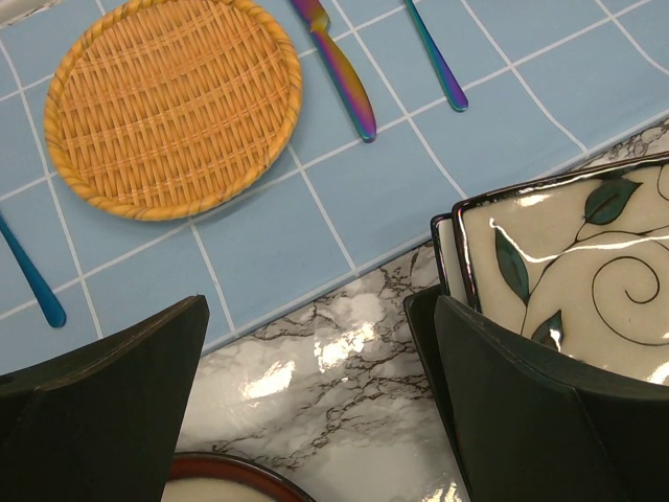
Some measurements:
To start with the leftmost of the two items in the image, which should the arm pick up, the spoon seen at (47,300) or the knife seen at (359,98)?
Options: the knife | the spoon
the spoon

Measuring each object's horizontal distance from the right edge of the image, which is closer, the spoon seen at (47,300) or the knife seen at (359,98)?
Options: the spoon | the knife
the knife

